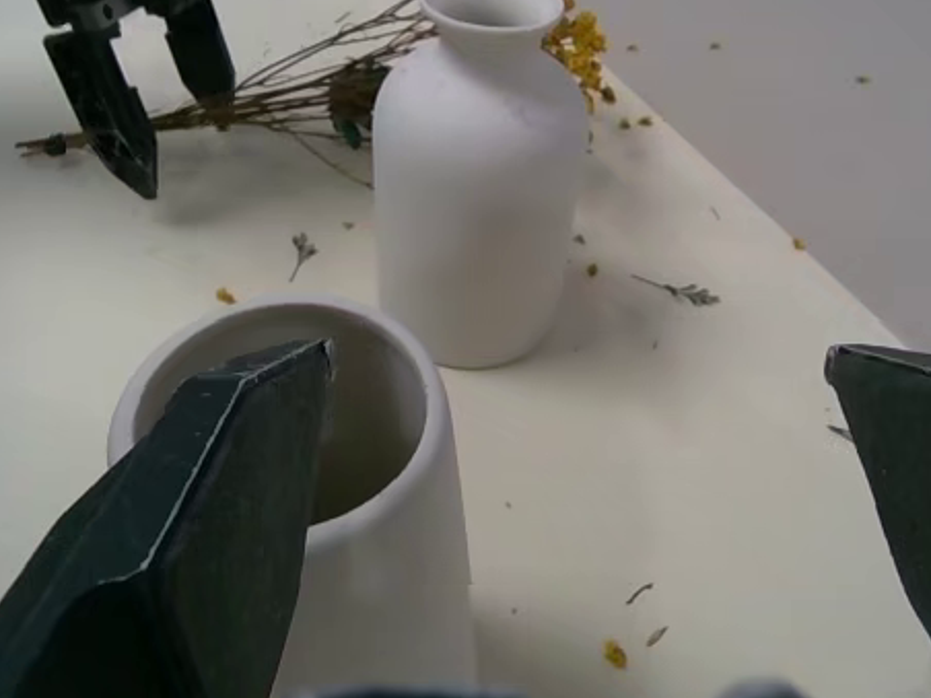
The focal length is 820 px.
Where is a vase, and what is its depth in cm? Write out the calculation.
Pixel: (478, 122)
Endpoints: (375, 168), (579, 168)
Size in the image = 579 - 375 = 204 px
Physical size ≈ 7.0 cm
Depth = focal length · physical size / size in the image = 820 · 7.0 / 204 = 28.1 cm
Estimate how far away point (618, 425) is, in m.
0.309
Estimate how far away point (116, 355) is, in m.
0.305
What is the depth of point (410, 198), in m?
0.277
